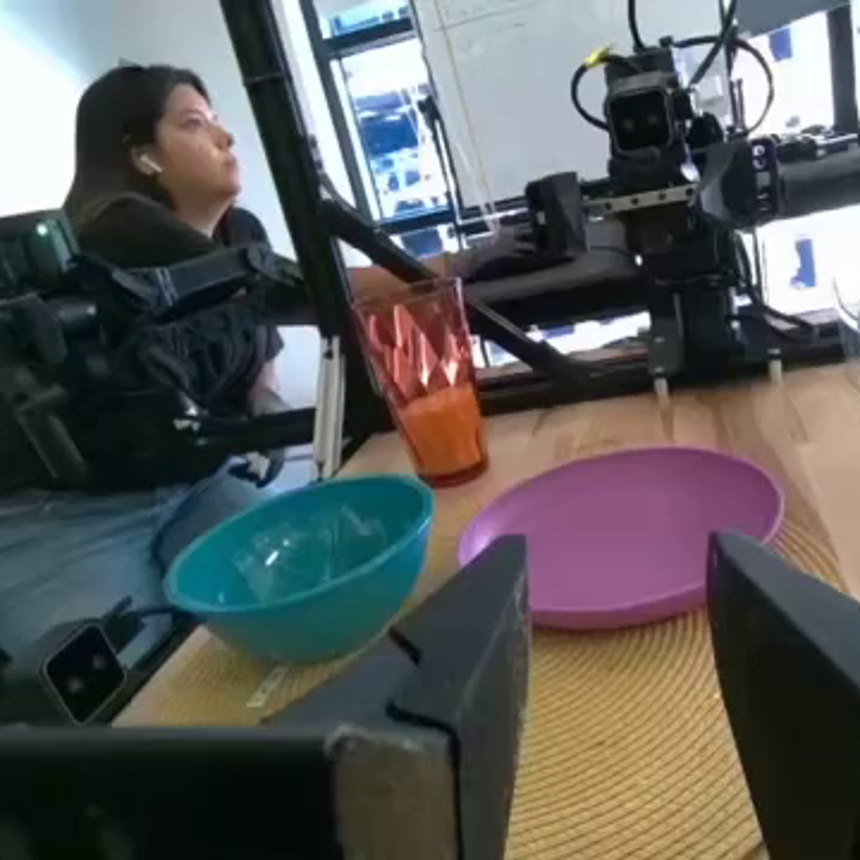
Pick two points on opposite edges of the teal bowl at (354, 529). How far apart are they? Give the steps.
True size ≈ 11.9 cm
Edges: (197, 613), (425, 537)
Apparent size = sqrt((425 - 197)^2 + (613 - 537)^2) = 240 px
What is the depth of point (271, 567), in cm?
48.4
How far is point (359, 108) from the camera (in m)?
3.493
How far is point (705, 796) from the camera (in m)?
0.296
